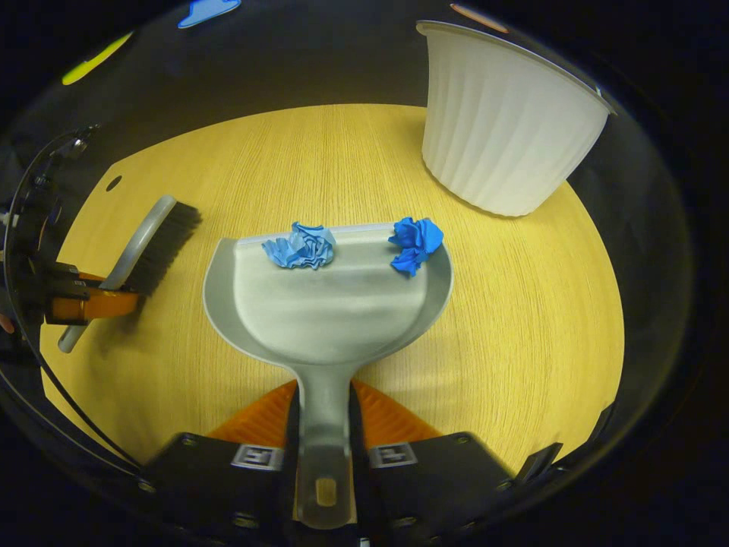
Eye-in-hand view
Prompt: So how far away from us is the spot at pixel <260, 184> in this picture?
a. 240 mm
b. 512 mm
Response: a. 240 mm

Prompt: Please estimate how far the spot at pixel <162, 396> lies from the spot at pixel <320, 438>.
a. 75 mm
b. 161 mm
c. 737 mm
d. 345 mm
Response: b. 161 mm

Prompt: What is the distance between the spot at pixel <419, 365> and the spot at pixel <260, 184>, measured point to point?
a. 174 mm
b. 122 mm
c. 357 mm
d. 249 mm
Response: d. 249 mm

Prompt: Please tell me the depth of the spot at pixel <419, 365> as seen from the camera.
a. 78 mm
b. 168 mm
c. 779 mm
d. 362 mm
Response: b. 168 mm

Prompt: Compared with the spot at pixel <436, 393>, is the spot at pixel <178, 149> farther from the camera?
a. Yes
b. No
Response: a. Yes

